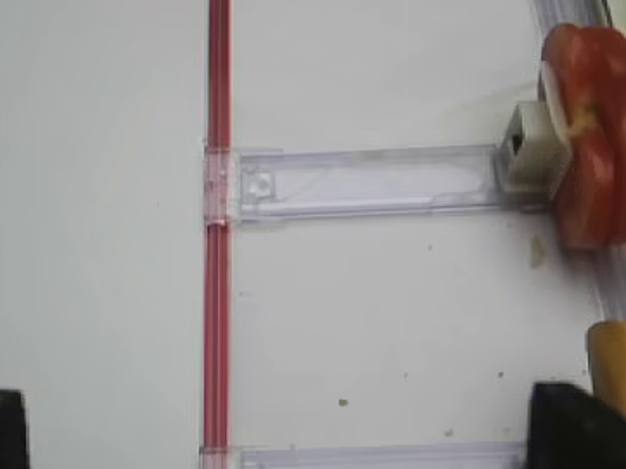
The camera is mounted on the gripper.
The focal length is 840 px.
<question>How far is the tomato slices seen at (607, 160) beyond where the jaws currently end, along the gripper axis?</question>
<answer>20.2 cm.</answer>
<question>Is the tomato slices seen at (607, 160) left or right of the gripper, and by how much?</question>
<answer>Right: 12.5 cm.</answer>
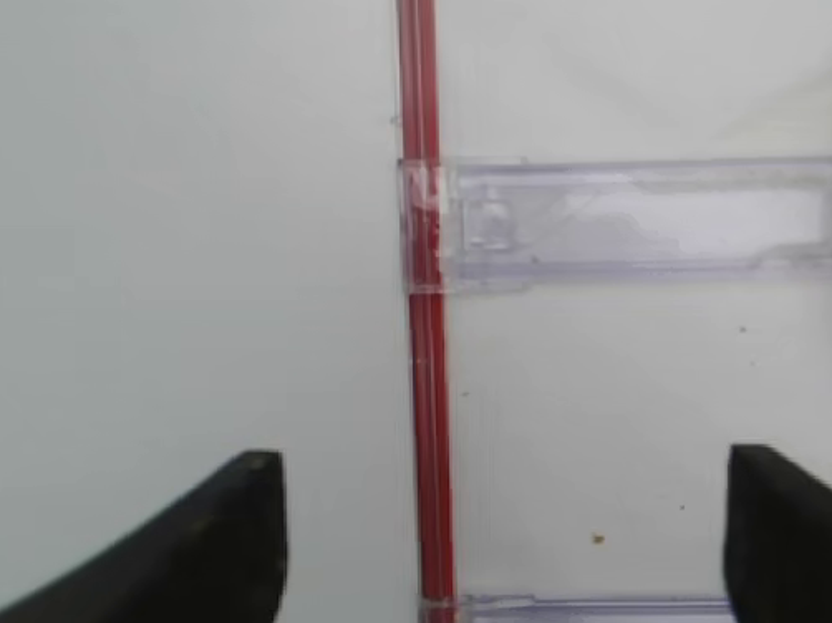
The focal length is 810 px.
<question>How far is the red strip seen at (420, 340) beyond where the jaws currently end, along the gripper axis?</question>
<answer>12.4 cm.</answer>
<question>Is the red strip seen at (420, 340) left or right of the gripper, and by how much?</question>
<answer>Left: 2.4 cm.</answer>
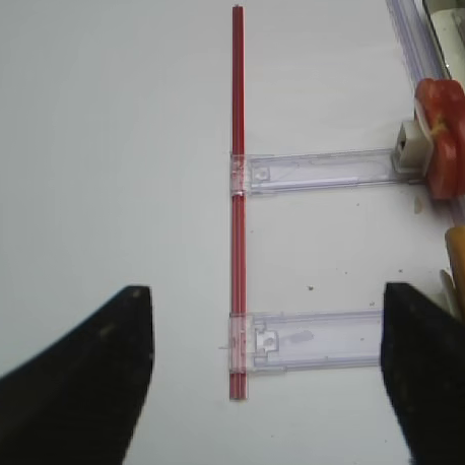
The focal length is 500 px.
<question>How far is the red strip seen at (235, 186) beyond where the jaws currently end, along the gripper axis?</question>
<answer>28.0 cm.</answer>
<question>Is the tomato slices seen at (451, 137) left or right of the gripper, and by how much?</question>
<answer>Right: 12.8 cm.</answer>
